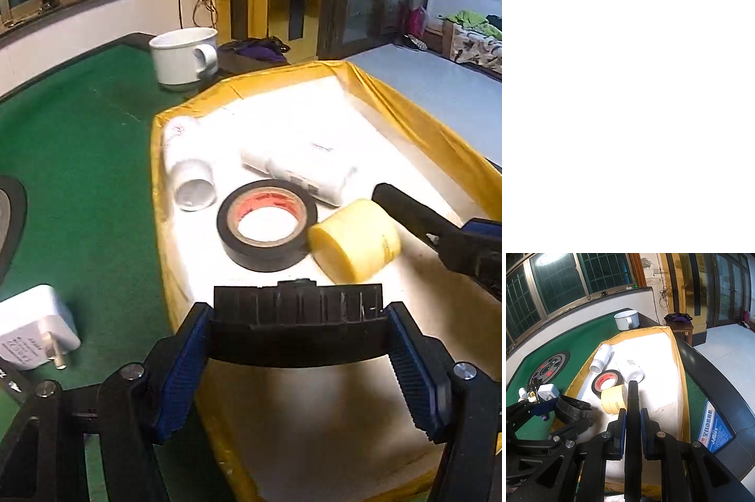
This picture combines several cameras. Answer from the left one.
Camera-to-white mug located at x=183, y=55 range?

approx. 12.5 inches

What gripper opening do I need for the yellow tape roll located at x=356, y=239?

approx. 1.9 inches

Tell me the distance between the yellow tape roll located at x=356, y=239 and the black tape roll located at x=266, y=224.

approx. 2.5 inches

